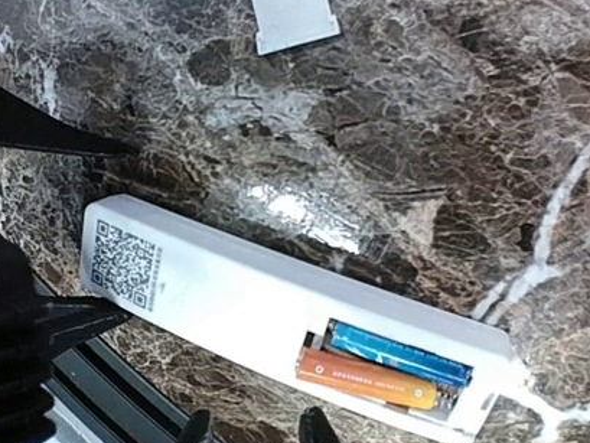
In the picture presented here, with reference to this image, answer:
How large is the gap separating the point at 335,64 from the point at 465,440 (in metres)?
0.12

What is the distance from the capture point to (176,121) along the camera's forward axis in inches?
6.55

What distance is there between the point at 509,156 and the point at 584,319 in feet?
0.19

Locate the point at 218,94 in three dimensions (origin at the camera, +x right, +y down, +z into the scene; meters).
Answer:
(-0.025, -0.042, 0.159)

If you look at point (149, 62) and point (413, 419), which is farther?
point (149, 62)

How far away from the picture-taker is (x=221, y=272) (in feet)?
0.49

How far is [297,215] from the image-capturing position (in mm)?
160

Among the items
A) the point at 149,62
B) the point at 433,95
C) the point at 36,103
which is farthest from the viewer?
the point at 36,103

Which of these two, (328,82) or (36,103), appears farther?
(36,103)

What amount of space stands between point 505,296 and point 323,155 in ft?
0.24

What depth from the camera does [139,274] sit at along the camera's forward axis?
6.30 inches

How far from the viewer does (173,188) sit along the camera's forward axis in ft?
0.57

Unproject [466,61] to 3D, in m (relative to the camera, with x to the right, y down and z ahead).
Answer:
(0.050, -0.045, 0.131)

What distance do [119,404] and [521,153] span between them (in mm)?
197

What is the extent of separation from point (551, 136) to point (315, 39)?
0.249ft

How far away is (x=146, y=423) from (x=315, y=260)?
0.389ft

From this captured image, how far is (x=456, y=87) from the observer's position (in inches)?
5.29

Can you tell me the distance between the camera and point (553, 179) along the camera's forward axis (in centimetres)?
13.1

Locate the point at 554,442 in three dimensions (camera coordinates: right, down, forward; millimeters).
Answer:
(92, 79, 148)

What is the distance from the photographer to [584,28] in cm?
11.7

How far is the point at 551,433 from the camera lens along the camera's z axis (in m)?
0.15

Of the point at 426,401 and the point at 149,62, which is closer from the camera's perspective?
the point at 426,401

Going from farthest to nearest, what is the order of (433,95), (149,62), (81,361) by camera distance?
(81,361)
(149,62)
(433,95)
